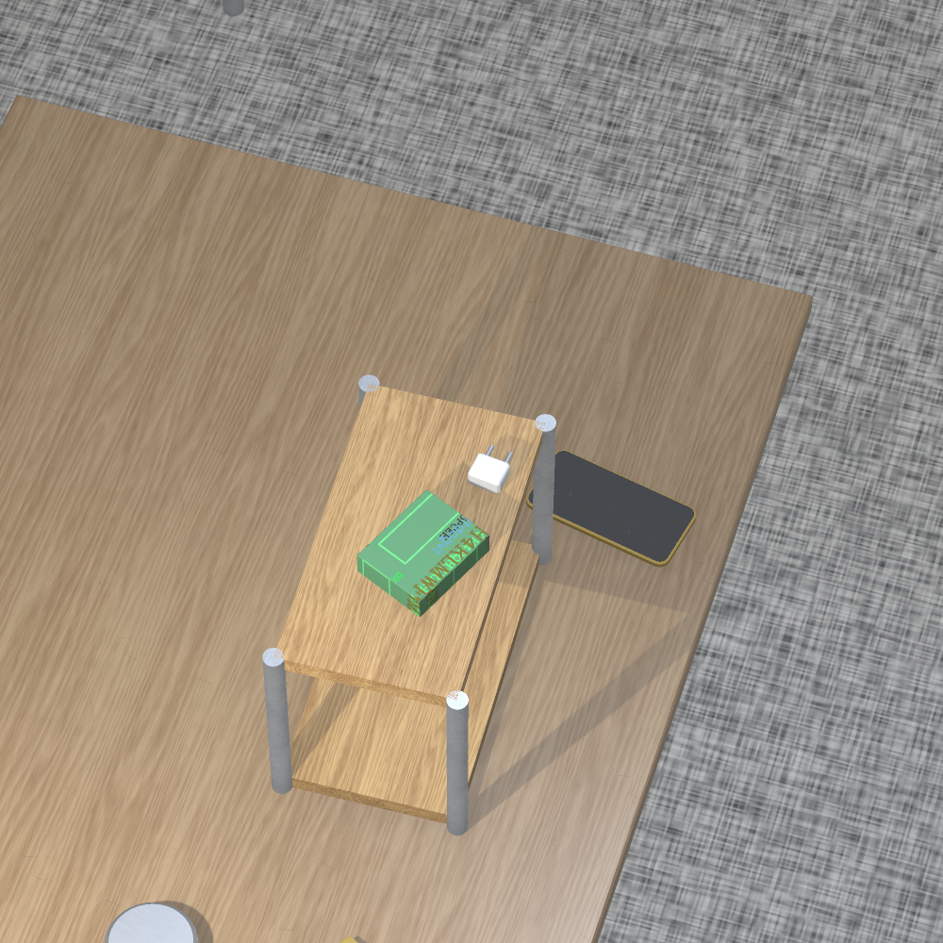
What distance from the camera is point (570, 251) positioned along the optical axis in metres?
4.282

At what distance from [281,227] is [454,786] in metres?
0.740

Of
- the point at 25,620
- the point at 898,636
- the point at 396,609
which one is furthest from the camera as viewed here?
the point at 898,636

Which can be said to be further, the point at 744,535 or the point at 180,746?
the point at 744,535

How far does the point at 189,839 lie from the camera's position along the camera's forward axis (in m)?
3.894

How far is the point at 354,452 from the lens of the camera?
12.680 ft

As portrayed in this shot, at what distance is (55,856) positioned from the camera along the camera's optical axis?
388.4 centimetres

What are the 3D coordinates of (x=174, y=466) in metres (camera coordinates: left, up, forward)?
(0.293, 0.005, 4.131)

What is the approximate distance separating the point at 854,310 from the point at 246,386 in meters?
1.206

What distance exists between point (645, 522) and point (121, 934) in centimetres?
67.5

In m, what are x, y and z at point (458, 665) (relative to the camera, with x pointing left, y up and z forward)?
(0.011, -0.173, 3.735)

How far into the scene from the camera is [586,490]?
13.470ft

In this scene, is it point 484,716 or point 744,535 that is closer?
point 484,716

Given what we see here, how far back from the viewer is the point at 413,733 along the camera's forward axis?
393.9 centimetres

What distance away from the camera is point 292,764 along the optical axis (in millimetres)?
3919

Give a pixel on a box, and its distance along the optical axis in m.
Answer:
(422, 553), 3.769 m

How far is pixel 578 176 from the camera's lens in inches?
207.90

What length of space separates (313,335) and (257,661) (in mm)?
389
